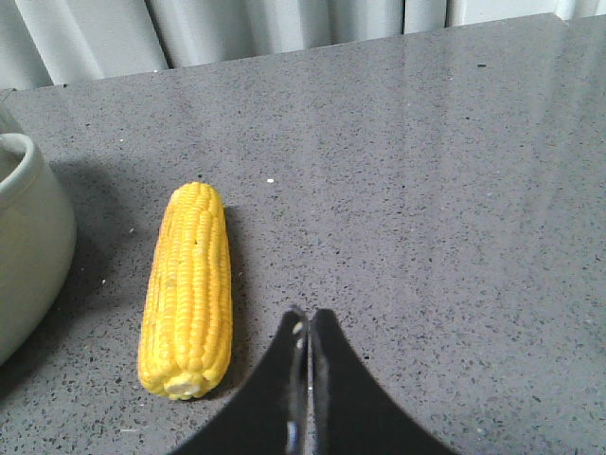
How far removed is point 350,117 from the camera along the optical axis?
46.2 cm

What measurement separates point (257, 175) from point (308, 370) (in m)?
0.32

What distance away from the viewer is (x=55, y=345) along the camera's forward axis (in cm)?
30.6

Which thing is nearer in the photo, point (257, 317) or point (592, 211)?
point (257, 317)

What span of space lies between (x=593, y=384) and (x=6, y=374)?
0.34 metres

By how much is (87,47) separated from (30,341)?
1.299 feet

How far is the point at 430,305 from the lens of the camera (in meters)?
0.29

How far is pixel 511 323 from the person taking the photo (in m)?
0.28

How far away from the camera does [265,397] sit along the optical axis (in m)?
0.08

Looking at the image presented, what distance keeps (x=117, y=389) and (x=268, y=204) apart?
17.4cm

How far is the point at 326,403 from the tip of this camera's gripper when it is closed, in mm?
42

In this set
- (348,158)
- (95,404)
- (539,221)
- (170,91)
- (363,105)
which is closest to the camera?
(95,404)

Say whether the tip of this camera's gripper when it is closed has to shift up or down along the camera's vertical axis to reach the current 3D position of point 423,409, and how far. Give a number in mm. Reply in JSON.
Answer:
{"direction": "down", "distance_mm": 69}

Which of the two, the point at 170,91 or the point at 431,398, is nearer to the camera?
the point at 431,398

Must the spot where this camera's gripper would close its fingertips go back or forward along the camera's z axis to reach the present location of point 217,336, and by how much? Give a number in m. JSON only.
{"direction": "forward", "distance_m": 0.135}

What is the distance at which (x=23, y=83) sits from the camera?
612 millimetres

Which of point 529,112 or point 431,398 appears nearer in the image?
point 431,398

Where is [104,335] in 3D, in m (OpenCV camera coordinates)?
(-0.133, 0.077, 0.307)

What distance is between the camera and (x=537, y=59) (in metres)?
0.50

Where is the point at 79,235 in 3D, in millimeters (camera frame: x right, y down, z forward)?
(-187, 15, 383)

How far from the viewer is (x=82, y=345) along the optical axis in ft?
0.99

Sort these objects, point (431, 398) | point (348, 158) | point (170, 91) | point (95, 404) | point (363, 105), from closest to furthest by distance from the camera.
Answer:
point (431, 398) → point (95, 404) → point (348, 158) → point (363, 105) → point (170, 91)

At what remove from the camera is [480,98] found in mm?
457

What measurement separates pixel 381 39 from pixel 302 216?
324mm

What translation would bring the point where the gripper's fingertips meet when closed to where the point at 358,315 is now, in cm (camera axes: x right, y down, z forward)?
(3.2, 3.0, 17.7)

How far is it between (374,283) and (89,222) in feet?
0.81

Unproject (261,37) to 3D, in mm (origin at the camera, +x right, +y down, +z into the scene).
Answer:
(-58, -233, 603)
